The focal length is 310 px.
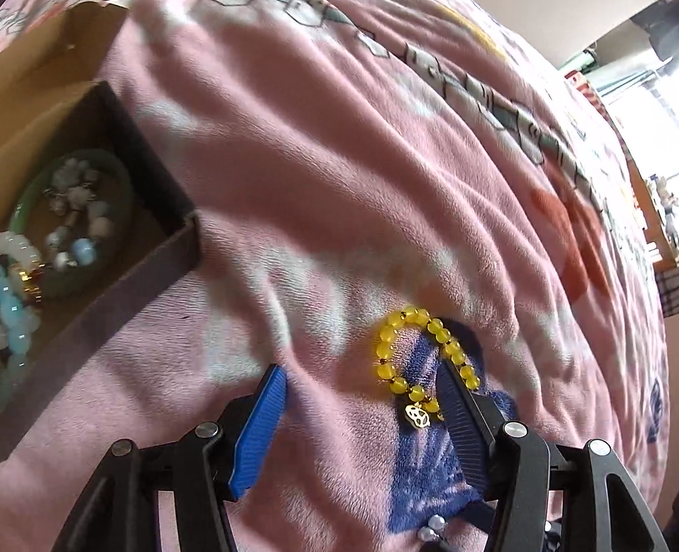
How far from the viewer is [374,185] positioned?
0.461 feet

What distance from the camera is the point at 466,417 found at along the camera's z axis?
0.263 ft

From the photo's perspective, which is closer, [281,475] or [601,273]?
[281,475]

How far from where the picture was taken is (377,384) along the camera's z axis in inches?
5.19

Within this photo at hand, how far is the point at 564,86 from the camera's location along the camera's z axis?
0.440 m

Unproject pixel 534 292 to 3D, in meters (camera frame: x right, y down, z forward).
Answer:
(0.134, 0.009, 0.182)

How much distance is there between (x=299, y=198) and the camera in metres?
0.134

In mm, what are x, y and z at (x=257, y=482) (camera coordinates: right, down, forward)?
(-35, 82, 101)

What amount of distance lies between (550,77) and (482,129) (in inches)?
18.55

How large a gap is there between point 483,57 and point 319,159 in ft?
0.893

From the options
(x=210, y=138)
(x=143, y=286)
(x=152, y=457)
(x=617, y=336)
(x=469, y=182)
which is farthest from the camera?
(x=617, y=336)

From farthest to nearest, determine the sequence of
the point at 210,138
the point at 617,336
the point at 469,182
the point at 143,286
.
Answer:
the point at 617,336 → the point at 469,182 → the point at 210,138 → the point at 143,286

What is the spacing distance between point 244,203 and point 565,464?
0.153 m

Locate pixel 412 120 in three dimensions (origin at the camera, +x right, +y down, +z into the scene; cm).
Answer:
(4.4, -9.9, 17.3)

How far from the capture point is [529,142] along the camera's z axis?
244 millimetres

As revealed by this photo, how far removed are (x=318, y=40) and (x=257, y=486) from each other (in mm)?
257

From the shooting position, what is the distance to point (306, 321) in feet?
0.416

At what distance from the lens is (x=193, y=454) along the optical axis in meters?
0.063

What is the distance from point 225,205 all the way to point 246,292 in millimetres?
40

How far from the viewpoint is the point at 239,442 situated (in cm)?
7.2

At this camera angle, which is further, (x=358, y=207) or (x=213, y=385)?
(x=358, y=207)

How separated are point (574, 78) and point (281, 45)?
77.98 inches

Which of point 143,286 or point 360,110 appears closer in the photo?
point 143,286
